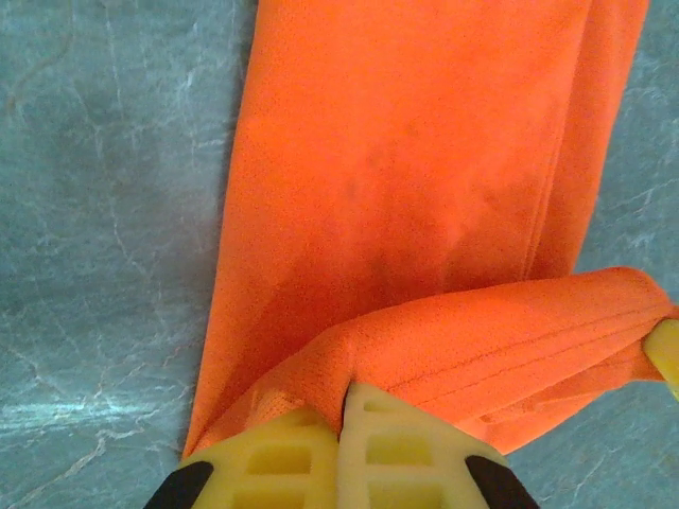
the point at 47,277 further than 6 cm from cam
Yes
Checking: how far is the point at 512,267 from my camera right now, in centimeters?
19.5
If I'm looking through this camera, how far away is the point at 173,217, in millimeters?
133
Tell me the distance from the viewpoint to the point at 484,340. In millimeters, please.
122
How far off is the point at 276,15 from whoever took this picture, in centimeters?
12.9
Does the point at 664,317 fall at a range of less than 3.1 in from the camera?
No
